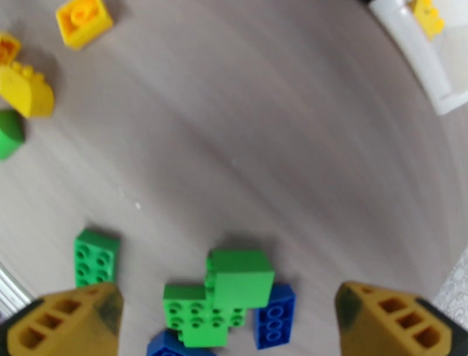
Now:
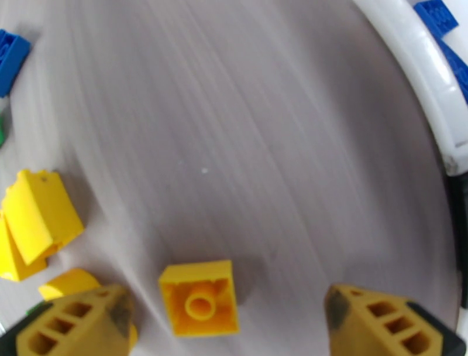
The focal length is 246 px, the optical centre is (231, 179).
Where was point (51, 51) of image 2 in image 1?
out of view
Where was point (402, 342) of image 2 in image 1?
on the gripper
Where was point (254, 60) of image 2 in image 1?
out of view
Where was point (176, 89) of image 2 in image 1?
out of view
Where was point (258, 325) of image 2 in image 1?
[135, 34]
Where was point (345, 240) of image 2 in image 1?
out of view
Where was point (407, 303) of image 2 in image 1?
on the gripper
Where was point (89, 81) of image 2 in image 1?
out of view
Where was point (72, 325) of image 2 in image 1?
on the gripper
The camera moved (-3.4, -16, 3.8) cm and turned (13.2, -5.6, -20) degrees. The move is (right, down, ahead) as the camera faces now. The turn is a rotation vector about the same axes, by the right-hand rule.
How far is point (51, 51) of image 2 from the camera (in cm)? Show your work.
Same point in image 1: out of view, so can't triangulate
Depth ≈ 11.3 cm
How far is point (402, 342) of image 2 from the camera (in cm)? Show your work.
Same point in image 1: it moves with the camera, so can't triangulate
Depth ≈ 4.3 cm
